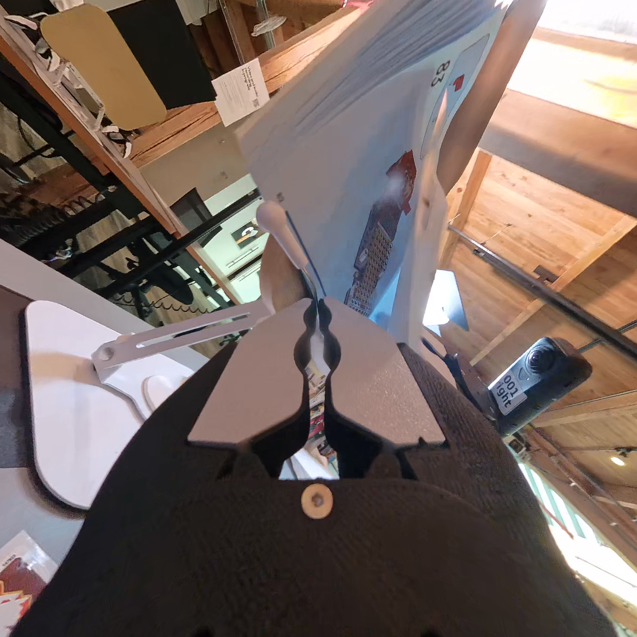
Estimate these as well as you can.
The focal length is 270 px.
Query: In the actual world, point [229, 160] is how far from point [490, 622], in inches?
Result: approximately 209.5 inches
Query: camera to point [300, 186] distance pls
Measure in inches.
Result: approximately 4.0 inches
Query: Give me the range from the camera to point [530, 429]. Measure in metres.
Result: approximately 4.524 metres
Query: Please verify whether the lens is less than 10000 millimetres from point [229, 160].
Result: yes
